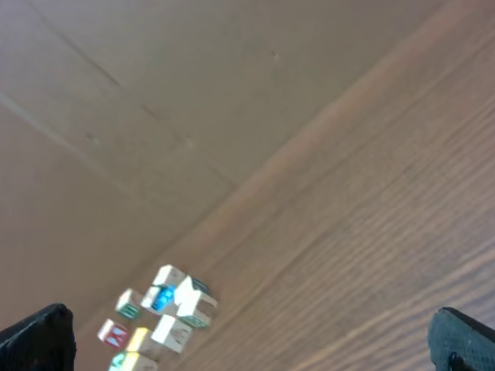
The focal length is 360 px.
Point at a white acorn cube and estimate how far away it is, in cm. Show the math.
Pixel: (171, 336)
Opposite edges: (157, 325), (188, 341)
Apparent span = √((188 − 157)² + (341 − 325)²) = 35 px
Physical span ≈ 4.1 cm
Depth = focal length × physical span / apparent span = 360 × 4.1 / 35 = 42.2 cm
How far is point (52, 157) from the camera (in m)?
0.58
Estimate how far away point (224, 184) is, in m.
0.62
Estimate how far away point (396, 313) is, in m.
0.25
